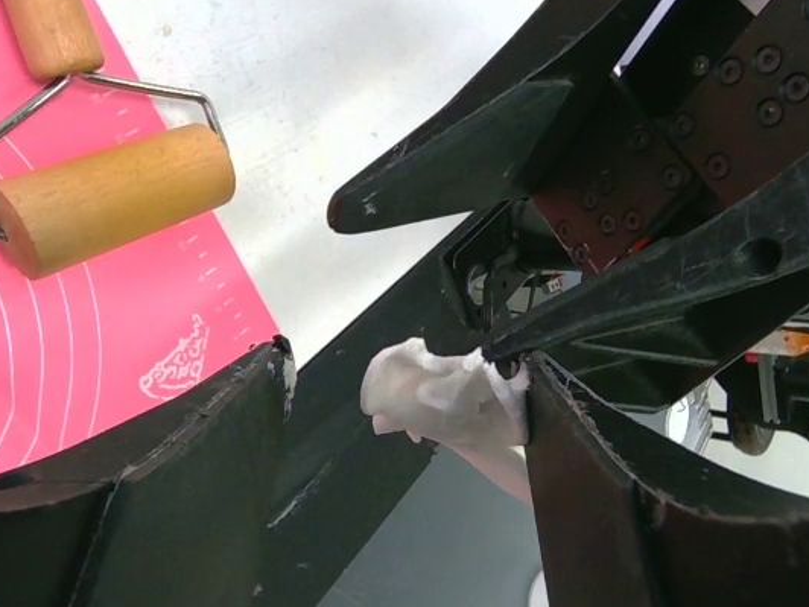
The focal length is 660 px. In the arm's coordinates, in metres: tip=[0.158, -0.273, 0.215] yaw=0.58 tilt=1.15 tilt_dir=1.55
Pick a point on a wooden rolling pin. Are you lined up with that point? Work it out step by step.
Wooden rolling pin: at (90, 203)
Going straight down, the gripper lands at: (380, 358)
Error right in the image ~ 0.003 m
Error up in the image ~ 0.045 m
Image right, in the arm's axes = (cos(yaw), sin(yaw)) = (cos(0.58), sin(0.58)) = (0.836, 0.548)
Image up, in the arm's axes = (-sin(yaw), cos(yaw)) = (-0.548, 0.836)
Move = error right * image right + error up * image up = 0.003 * (0.836, 0.548) + 0.045 * (-0.548, 0.836) = (-0.022, 0.039) m
Target = tip + move = (0.158, -0.273) + (-0.022, 0.039) = (0.136, -0.234) m
Length of the move = sqrt((-0.022)**2 + 0.039**2) = 0.045 m
Lined up (within 0.02 m)? 0.045 >= 0.02, so no
